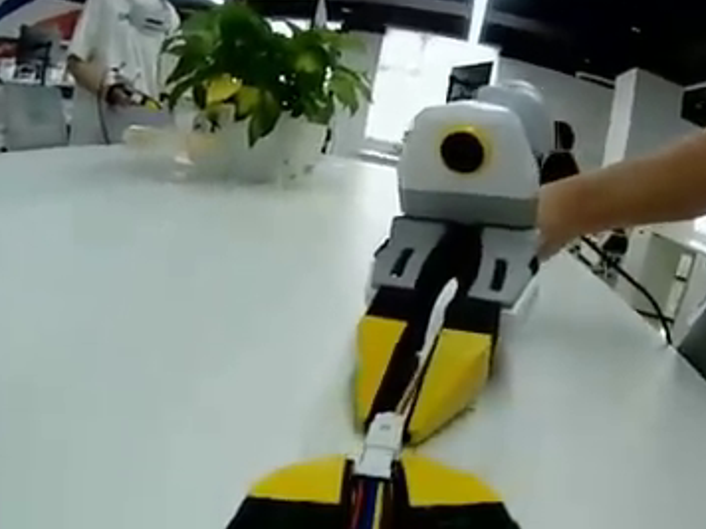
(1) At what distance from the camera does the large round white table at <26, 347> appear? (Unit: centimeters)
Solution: 14.2cm.
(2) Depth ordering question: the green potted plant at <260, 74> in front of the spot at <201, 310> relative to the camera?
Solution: No.
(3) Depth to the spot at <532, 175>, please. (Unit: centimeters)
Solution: 20.2cm.
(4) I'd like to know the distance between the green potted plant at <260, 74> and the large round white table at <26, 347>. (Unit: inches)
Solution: 22.4in.
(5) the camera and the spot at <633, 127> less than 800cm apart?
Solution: Yes.
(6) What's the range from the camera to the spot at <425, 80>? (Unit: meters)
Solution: 5.378m.
